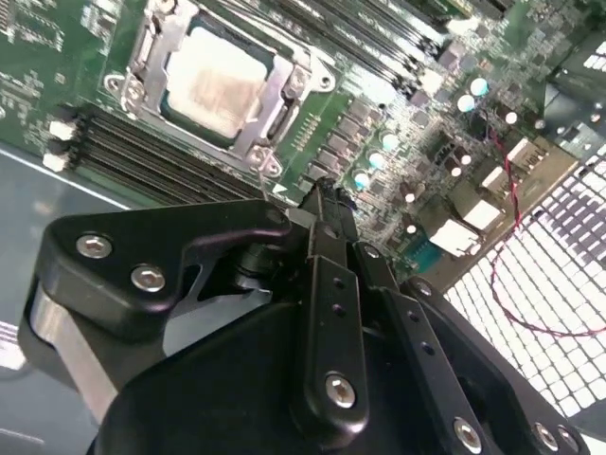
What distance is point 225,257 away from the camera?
0.344ft

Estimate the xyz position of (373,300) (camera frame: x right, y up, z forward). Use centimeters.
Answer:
(1.9, -2.0, 10.1)

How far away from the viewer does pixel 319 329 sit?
2.88 inches

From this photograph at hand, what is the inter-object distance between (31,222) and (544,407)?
26.4 centimetres

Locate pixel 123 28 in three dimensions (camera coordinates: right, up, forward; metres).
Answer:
(-0.085, 0.094, 0.179)

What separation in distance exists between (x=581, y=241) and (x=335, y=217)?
0.354ft

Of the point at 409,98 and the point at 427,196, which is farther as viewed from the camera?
the point at 427,196

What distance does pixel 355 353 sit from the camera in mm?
72

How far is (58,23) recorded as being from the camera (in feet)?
0.583

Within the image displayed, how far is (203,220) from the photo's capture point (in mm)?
92

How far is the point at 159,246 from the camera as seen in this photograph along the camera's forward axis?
77 mm

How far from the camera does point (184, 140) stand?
0.680 ft

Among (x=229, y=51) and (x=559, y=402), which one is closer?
(x=559, y=402)

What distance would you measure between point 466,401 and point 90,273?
0.073m

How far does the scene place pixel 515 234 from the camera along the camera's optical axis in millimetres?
188

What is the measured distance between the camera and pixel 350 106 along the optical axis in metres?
0.190

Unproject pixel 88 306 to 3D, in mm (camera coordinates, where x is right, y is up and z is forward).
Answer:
(-37, -14, 65)

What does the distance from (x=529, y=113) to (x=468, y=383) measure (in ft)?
0.525

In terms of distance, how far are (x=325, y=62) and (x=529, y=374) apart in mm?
165

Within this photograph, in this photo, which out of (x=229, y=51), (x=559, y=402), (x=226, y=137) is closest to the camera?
(x=559, y=402)

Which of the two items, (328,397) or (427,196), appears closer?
(328,397)

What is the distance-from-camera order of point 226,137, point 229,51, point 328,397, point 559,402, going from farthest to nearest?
point 226,137
point 229,51
point 559,402
point 328,397

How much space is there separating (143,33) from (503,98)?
0.180m
